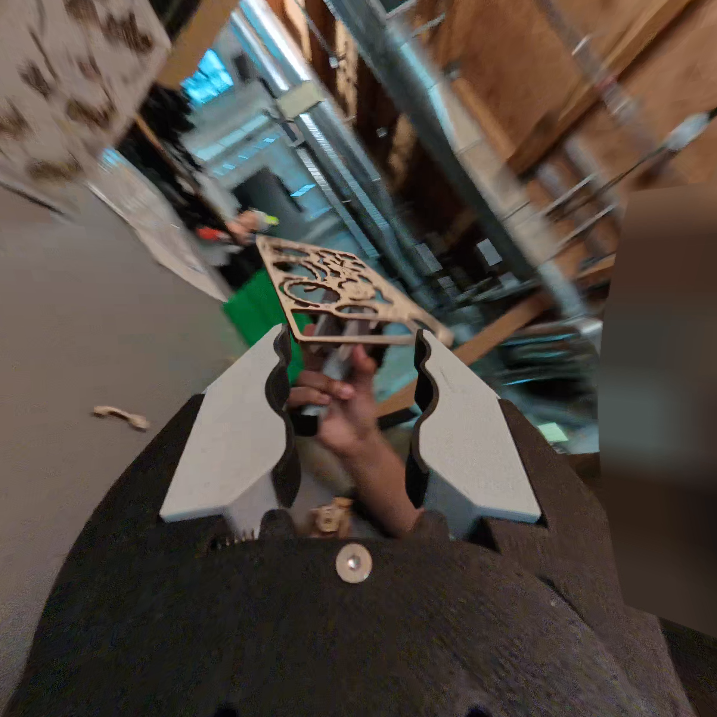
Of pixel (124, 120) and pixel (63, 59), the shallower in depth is pixel (63, 59).
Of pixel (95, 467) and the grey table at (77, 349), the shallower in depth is pixel (95, 467).
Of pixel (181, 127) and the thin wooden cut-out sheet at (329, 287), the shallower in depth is the thin wooden cut-out sheet at (329, 287).
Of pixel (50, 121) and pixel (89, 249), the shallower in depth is pixel (50, 121).
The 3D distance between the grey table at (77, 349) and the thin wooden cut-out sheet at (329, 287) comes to 5.9 inches.
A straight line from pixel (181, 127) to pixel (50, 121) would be 98.6 inches long.
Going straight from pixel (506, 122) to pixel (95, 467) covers 153.3 inches.
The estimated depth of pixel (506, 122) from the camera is 113.2 inches.
